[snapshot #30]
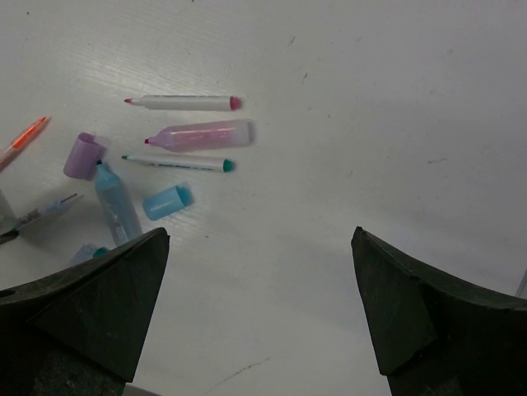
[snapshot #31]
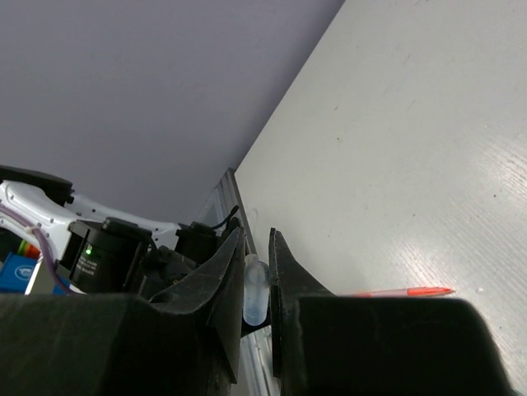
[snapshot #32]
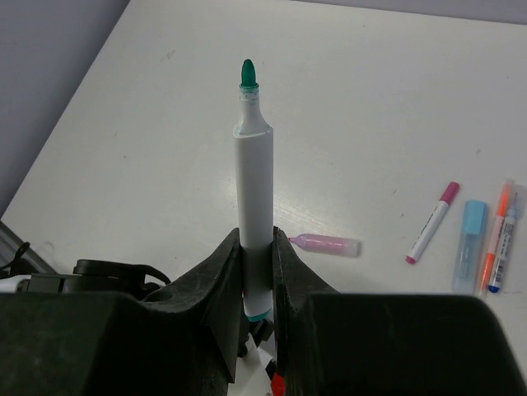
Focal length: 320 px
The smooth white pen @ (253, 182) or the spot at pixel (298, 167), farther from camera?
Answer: spot at pixel (298, 167)
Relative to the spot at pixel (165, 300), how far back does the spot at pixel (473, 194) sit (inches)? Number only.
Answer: 13.7
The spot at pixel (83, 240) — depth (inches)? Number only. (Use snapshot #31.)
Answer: 14.1
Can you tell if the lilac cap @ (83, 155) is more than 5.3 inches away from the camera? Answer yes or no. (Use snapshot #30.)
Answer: yes
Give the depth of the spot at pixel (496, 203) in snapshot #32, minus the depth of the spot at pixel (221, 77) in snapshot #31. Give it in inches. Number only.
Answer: -14.2
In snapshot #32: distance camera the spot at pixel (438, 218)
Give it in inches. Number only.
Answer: 16.7
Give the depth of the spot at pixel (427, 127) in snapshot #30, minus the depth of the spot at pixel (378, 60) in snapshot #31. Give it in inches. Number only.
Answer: -8.9
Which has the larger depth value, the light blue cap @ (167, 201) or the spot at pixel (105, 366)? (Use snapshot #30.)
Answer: light blue cap @ (167, 201)
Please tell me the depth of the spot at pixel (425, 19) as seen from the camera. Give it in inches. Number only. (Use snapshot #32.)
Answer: 20.5
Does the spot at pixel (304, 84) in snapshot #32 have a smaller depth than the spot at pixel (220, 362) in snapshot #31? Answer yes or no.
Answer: no
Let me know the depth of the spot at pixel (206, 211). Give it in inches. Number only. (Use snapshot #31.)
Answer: 38.0
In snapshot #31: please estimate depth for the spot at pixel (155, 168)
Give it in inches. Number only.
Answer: 33.9
